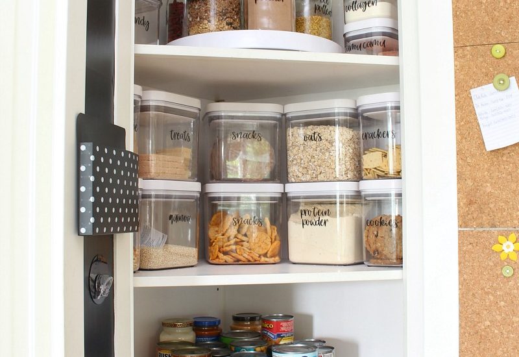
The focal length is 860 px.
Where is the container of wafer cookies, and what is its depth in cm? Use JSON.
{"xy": [168, 136], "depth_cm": 169.1}
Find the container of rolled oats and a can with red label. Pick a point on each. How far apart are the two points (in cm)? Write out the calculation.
Container of rolled oats: pixel (323, 141), depth ≈ 172.9 cm
Can with red label: pixel (277, 329), depth ≈ 179.0 cm
Offset across the image ≈ 39.9 cm
Depth offset = 179.0 − 172.9 = 6.1 cm
Total distance = √(offset across the image² + depth offset²) = √(39.9² + 6.1²) = 40.4 cm
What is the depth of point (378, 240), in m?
1.687
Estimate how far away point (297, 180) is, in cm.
174.9
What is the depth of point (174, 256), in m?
1.670
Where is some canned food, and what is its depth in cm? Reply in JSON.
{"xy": [238, 336], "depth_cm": 177.7}
